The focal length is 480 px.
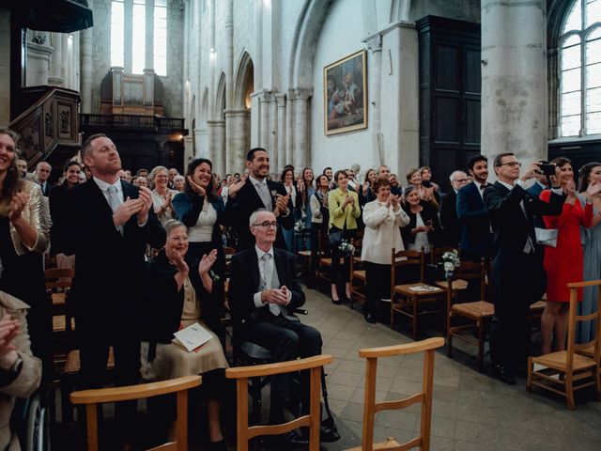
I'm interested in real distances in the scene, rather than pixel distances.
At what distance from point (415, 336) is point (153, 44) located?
99.4 feet

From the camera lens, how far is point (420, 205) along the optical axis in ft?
20.2

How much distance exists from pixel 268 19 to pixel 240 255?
1378 cm

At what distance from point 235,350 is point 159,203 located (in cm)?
280

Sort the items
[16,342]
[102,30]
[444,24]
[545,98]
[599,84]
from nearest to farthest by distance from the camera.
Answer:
[16,342]
[545,98]
[444,24]
[599,84]
[102,30]

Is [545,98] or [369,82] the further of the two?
[369,82]

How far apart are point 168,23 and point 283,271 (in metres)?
31.3

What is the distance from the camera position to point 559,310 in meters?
4.22

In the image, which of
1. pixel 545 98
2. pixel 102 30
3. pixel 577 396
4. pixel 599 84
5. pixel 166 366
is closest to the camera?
pixel 166 366

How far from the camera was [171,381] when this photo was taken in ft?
5.61

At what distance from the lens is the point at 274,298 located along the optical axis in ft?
10.9

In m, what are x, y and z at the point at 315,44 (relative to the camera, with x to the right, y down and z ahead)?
(0.42, -5.26, 14.11)

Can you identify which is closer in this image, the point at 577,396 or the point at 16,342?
the point at 16,342

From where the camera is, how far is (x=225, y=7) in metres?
20.5

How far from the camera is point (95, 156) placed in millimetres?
2656

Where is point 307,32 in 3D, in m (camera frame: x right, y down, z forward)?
(0.20, -5.50, 13.81)

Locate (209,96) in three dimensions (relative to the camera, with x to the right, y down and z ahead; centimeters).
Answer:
(-442, -630, 2366)

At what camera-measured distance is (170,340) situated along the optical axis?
123 inches

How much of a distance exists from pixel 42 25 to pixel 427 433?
36.2ft

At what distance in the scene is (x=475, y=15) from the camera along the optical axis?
10.5 m

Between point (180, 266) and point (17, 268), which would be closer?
point (17, 268)

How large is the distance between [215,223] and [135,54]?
29.4 metres

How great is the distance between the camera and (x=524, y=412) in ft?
11.5
